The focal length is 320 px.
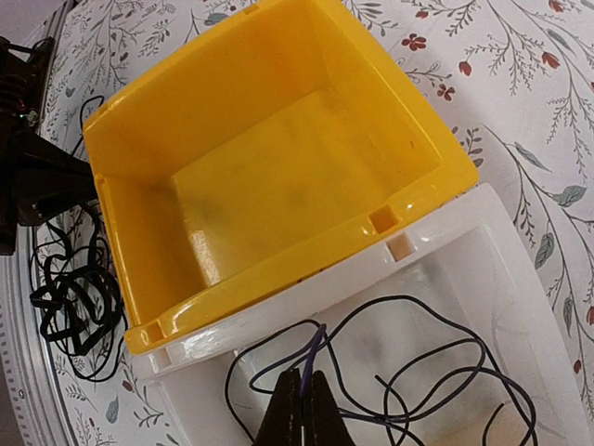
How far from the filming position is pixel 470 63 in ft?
0.563

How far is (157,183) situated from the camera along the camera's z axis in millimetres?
201

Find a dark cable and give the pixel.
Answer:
(316, 348)

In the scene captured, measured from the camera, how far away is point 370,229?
9.2 centimetres

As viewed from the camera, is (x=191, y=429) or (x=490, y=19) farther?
(x=490, y=19)

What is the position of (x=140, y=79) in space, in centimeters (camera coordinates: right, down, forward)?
(-7.6, -6.9, 13.0)

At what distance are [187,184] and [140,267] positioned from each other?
0.065 metres

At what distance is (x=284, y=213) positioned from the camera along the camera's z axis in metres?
0.180

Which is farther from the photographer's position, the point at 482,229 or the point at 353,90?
the point at 353,90

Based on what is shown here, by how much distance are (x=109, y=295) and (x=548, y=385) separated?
256 millimetres

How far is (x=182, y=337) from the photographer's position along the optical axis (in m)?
0.099

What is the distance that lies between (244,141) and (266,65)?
0.184 ft

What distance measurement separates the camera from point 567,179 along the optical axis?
0.142 meters

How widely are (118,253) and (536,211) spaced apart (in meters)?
0.236

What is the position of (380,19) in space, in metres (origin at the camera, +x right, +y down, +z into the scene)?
(0.060, -0.147, 0.195)

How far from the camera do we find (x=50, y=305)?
0.186 m

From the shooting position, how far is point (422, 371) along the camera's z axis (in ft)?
0.473

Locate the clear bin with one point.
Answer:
(436, 237)

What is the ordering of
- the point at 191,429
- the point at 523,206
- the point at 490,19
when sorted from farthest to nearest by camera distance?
the point at 490,19, the point at 523,206, the point at 191,429
